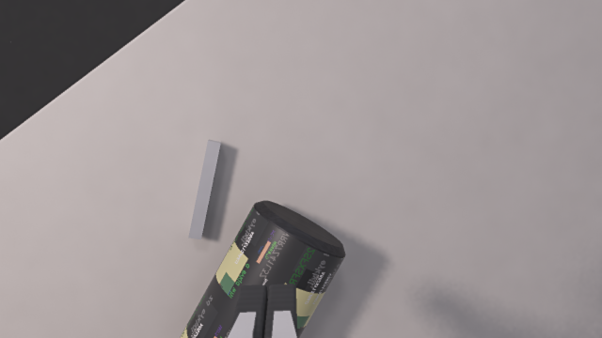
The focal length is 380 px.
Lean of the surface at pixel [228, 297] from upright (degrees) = 42
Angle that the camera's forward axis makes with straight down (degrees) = 13
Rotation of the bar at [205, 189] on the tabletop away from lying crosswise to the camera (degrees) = 77
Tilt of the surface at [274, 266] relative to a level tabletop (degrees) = 22
